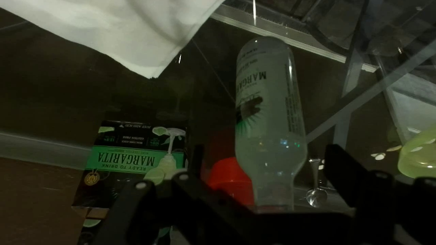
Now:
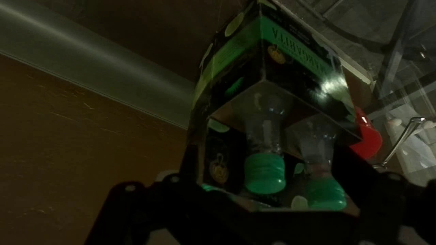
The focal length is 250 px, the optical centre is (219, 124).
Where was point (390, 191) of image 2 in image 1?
on the gripper
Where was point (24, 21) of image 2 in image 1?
[2, 137]
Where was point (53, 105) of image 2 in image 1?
[39, 182]
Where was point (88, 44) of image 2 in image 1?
[46, 142]
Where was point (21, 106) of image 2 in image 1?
[17, 188]
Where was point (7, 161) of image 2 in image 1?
[11, 230]
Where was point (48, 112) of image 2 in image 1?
[36, 188]
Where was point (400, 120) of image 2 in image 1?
hidden
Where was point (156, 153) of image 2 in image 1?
hidden
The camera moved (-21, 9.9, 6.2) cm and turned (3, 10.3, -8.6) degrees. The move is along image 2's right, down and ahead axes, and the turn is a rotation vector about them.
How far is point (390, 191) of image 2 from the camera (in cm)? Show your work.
Same point in image 1: it moves with the camera, so can't triangulate
Depth: about 10.0 cm
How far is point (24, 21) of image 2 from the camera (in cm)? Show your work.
Same point in image 1: (2, 137)
Lens distortion: small
Without the rotation = (2, 137) rotated by (-3, -10.3, 8.6) degrees = (-93, 111)
Disparity in x = -93 - 24 = -117 px
Pixels from centre = -93 - 219 = -312 px
Depth = (focal length * move right - pixels from centre * move ahead) / disparity = (250 * (-21) - (-312) * 6.2) / (-117) = (-5250 - (-1934.4)) / (-117) = -3315.6 / (-117) = 28.3 cm
